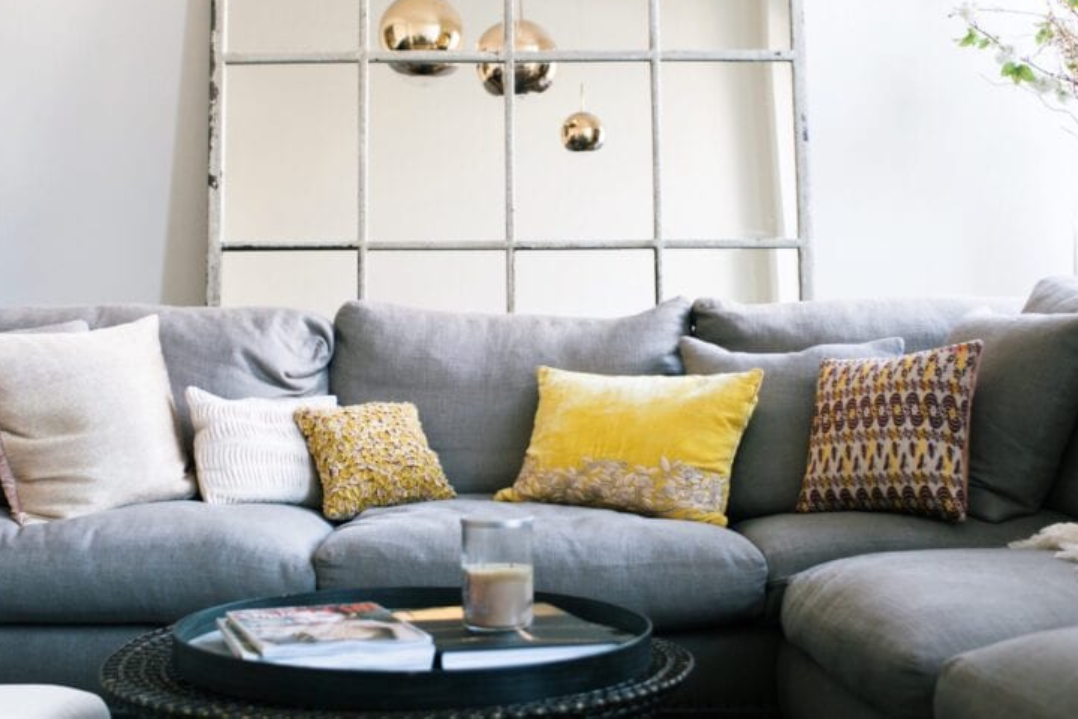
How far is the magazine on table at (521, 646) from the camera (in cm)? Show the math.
Opposite edges: (395, 613), (641, 637)
True size ≈ 31.4 cm
Size in the image = √((641 − 395)² + (637 − 613)²) = 247 px
Focal length ≈ 1510 px
Depth = focal length × true size / size in the image = 1510 × 31.4 / 247 = 192.0 cm
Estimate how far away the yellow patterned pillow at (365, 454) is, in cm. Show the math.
Opposite edges: (317, 483), (438, 456)
True size ≈ 26.1 cm
Size in the image = √((438 − 317)² + (483 − 456)²) = 124 px
Depth = focal length × true size / size in the image = 1510 × 26.1 / 124 = 317.8 cm
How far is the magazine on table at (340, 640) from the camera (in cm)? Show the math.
Opposite edges: (220, 632), (432, 638)
True size ≈ 26.7 cm
Size in the image = √((432 − 220)² + (638 − 632)²) = 212 px
Depth = focal length × true size / size in the image = 1510 × 26.7 / 212 = 190.2 cm
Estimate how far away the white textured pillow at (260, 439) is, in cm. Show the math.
Opposite edges: (185, 405), (337, 405)
True size ≈ 32.0 cm
Size in the image = 337 − 185 = 152 px
Depth = focal length × true size / size in the image = 1510 × 32.0 / 152 = 317.9 cm
